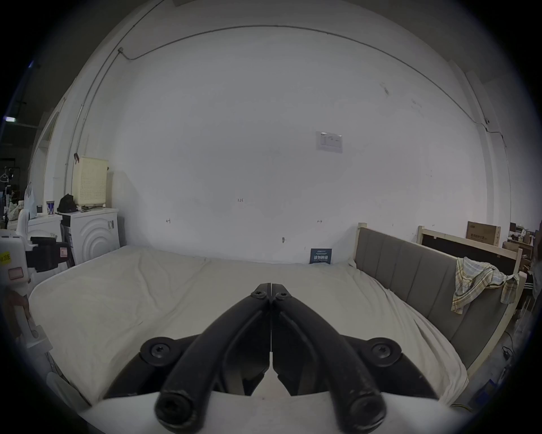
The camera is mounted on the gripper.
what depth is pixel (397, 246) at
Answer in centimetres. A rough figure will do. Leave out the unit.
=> 65
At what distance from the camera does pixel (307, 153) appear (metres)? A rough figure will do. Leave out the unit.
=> 1.15
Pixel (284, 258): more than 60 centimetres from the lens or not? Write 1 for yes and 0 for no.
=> 1
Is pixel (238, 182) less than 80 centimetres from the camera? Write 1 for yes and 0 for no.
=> 0
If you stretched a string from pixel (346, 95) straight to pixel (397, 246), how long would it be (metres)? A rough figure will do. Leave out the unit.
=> 1.35
